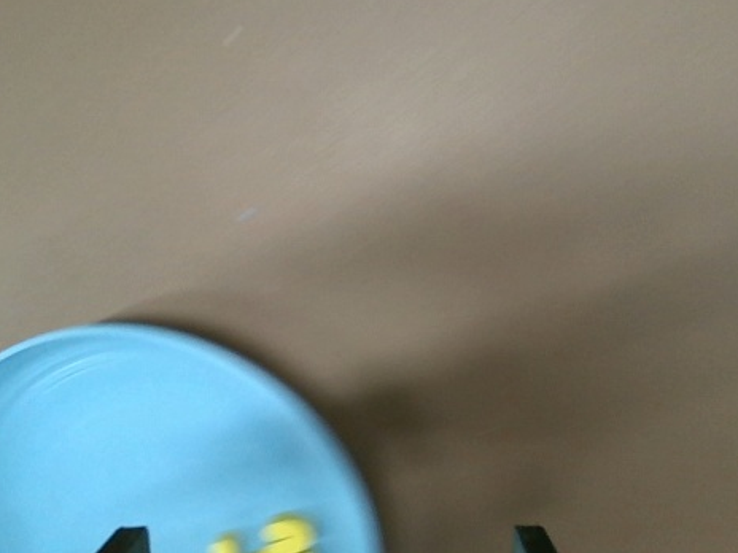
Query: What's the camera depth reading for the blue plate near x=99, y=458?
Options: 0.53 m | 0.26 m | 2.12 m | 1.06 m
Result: 0.26 m
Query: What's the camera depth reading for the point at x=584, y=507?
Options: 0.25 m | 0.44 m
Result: 0.25 m
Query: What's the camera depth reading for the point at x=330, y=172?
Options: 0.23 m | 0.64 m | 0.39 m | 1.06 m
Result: 0.23 m
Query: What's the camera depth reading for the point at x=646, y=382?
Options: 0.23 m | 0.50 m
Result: 0.23 m
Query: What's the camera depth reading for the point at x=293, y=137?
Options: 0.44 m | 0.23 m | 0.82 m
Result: 0.23 m
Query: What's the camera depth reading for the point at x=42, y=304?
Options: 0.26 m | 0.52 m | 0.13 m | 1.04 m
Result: 0.26 m
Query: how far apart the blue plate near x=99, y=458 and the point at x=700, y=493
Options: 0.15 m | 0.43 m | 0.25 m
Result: 0.25 m
